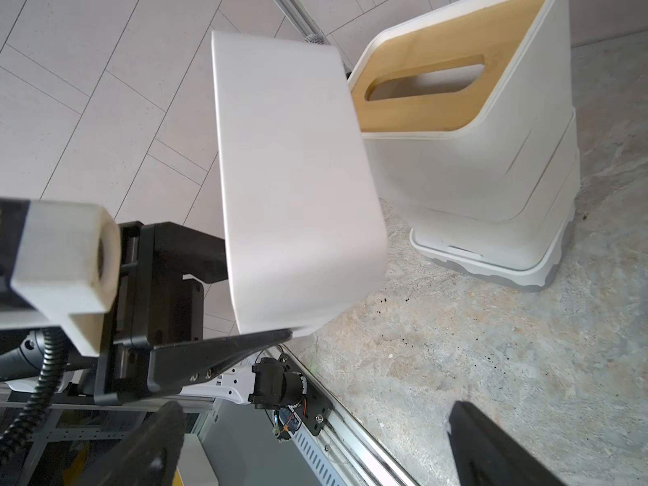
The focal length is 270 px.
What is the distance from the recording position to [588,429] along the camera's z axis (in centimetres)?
31.7

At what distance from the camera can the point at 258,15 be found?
27.80 inches

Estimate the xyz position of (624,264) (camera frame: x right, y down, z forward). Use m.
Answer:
(0.379, 0.026, 0.353)

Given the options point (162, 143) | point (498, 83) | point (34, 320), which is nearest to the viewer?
point (34, 320)

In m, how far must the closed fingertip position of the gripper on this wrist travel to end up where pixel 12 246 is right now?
0.13

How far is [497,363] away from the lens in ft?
1.30

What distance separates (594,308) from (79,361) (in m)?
0.54

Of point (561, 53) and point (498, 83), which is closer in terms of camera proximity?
point (498, 83)

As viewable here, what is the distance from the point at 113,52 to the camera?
561mm

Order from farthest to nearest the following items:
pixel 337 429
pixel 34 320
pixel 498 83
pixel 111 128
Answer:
pixel 111 128 > pixel 337 429 > pixel 498 83 > pixel 34 320

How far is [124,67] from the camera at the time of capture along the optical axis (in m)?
0.58

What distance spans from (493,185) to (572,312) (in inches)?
10.74

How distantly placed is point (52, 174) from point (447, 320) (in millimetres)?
806

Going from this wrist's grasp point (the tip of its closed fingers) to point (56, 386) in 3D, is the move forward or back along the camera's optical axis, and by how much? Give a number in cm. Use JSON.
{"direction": "forward", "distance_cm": 6.0}

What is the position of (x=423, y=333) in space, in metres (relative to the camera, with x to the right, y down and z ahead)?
(0.177, 0.152, 0.484)

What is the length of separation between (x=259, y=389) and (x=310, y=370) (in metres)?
0.15

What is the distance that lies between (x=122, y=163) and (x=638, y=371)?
0.91 m

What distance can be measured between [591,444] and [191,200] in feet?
2.72

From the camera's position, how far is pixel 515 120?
0.20 meters

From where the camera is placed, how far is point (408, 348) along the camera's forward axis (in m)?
0.49

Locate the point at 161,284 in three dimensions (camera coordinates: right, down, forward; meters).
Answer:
(-0.106, 0.025, 0.174)

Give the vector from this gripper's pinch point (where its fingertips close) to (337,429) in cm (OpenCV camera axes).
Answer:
(2.9, 28.7, 42.8)

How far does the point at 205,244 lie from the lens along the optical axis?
0.611 feet

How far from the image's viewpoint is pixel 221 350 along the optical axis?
157 mm

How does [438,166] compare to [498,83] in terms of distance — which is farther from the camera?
[438,166]

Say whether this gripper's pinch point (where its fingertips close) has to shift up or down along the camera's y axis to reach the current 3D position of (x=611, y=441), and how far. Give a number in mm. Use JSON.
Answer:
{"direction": "down", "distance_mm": 151}

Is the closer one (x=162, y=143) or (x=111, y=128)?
(x=111, y=128)
